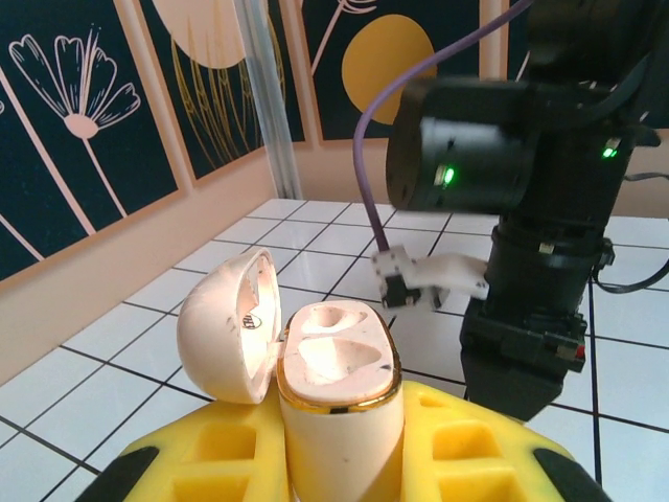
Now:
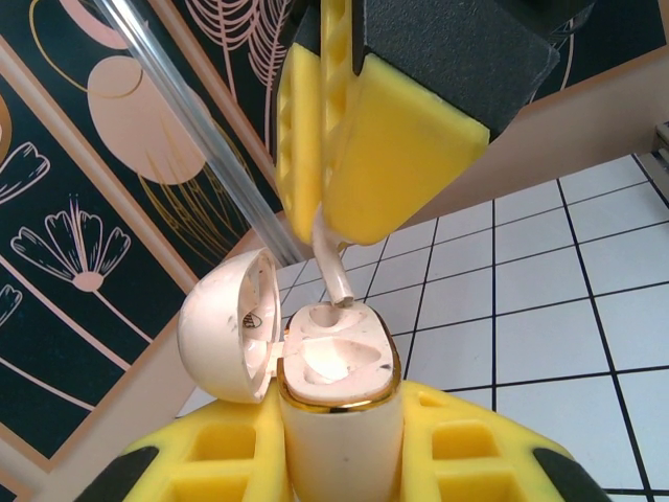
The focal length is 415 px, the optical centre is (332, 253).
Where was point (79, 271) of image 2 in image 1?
[75, 111]
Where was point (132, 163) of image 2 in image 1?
[169, 23]
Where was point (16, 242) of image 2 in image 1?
[15, 47]
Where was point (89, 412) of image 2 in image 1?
[36, 261]
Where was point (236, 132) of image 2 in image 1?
[287, 40]
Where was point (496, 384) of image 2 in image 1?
hidden
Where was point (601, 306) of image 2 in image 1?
[599, 347]
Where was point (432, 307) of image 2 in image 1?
hidden
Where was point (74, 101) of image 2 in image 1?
out of view
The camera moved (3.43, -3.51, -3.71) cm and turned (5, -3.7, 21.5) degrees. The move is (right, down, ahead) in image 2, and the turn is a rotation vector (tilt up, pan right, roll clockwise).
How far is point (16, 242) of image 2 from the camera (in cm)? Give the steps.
In image 1: (15, 47)
Lens distortion: small
Without the rotation = (15, 47) rotated by (-5, 3.7, -21.5) degrees = (20, 212)
Parallax in y = 212 − 242 = -30 px
Pixels from centre = 212 − 253 = -41 px
Depth = (focal length × move down − pixels from centre × move ahead) / parallax = (415 × (-3.51) − (-41) × (-3.71)) / (-30) = (-1456.65 − 152.11) / (-30) = -1608.76 / (-30) = 53.6 cm
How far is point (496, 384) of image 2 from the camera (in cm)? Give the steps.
In image 1: hidden, so can't triangulate
Depth by eye ≈ 39.9 cm
